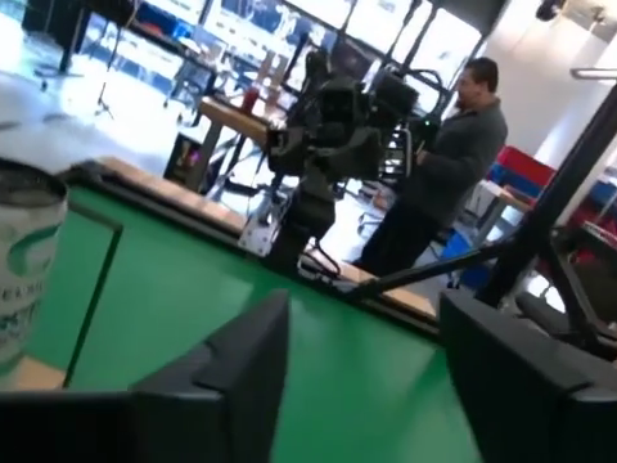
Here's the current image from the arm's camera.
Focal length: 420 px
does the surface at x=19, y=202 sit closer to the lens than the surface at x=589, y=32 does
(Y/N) Y
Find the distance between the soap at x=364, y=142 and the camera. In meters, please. Not found
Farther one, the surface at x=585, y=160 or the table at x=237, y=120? The table at x=237, y=120
